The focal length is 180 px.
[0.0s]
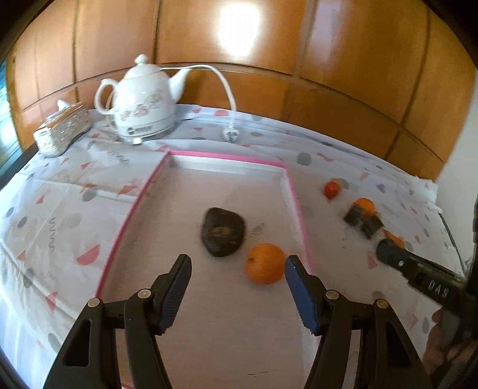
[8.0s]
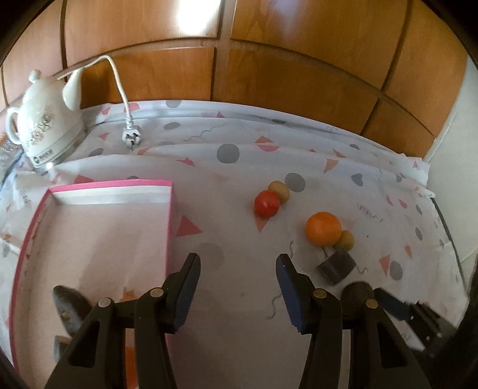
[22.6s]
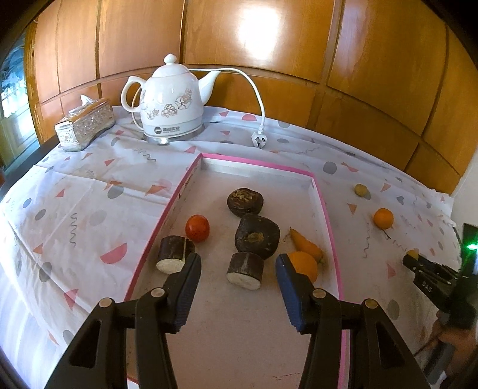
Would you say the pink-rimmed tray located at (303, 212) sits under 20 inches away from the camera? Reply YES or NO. YES
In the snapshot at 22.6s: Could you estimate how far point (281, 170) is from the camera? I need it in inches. The distance between the lens and point (281, 170) is 10.8 inches.
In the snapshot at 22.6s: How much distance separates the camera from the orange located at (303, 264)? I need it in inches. The scene depth at the orange located at (303, 264) is 6.0 inches.
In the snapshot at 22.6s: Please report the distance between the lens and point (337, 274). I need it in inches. Point (337, 274) is at a depth of 6.1 inches.
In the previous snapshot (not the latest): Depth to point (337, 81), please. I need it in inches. Point (337, 81) is at a depth of 10.9 inches.
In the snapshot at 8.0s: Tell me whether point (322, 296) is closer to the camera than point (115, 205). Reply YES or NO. YES
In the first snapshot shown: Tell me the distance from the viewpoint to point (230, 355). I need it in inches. Point (230, 355) sits 4.6 inches from the camera.
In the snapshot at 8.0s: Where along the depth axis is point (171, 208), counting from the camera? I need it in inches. The range from the camera to point (171, 208) is 6.1 inches.
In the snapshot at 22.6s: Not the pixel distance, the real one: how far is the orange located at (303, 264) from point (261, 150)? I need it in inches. The orange located at (303, 264) and point (261, 150) sit about 9.0 inches from each other.
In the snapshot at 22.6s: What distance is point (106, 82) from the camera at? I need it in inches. Looking through the camera, point (106, 82) is about 16.6 inches away.
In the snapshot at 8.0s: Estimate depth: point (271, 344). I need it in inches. Seen from the camera, point (271, 344) lies at a depth of 4.7 inches.
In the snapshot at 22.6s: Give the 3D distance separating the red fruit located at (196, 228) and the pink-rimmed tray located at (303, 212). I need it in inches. The segment joining the red fruit located at (196, 228) and the pink-rimmed tray located at (303, 212) has a length of 5.9 inches.
